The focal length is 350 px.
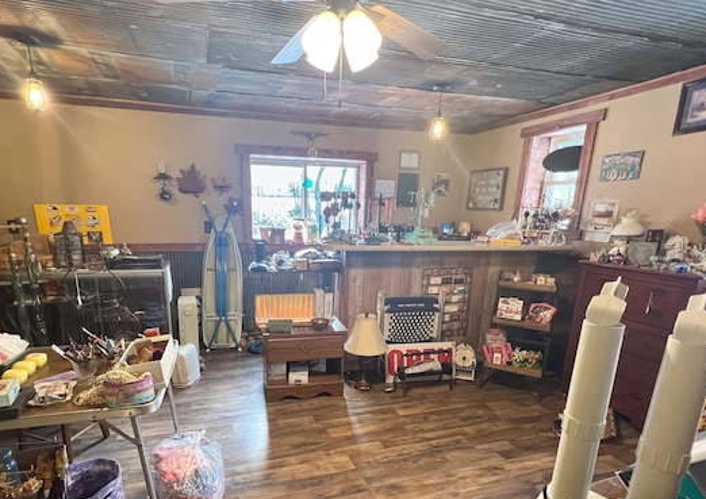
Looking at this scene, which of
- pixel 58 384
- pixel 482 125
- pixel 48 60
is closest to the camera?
pixel 58 384

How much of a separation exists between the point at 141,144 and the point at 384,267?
2888 mm

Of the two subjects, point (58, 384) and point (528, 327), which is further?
point (528, 327)

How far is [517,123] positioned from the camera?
4.04 metres

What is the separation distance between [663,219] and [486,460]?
7.14 feet

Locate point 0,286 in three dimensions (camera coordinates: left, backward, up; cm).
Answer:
(289, -271, -30)

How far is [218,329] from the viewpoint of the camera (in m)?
3.68

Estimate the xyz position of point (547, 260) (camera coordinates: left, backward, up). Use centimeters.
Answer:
(-180, -336, -11)

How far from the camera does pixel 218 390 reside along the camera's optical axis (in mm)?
2804

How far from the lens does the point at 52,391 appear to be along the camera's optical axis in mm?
1313

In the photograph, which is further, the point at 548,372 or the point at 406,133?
the point at 406,133

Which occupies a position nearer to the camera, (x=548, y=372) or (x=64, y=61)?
(x=64, y=61)

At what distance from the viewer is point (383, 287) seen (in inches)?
119

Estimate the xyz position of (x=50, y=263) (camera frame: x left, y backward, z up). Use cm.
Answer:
(273, -301, -12)

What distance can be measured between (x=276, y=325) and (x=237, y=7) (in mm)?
2037

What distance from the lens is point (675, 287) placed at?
230 centimetres

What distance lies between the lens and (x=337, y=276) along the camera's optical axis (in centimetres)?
310

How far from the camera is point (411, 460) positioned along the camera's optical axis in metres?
2.12

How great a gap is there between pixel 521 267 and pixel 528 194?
105cm

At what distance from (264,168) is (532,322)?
10.6 feet

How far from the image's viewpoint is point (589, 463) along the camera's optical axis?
0.66 meters

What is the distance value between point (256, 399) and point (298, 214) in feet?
7.76

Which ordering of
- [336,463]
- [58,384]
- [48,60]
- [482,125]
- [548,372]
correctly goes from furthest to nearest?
[482,125]
[548,372]
[48,60]
[336,463]
[58,384]
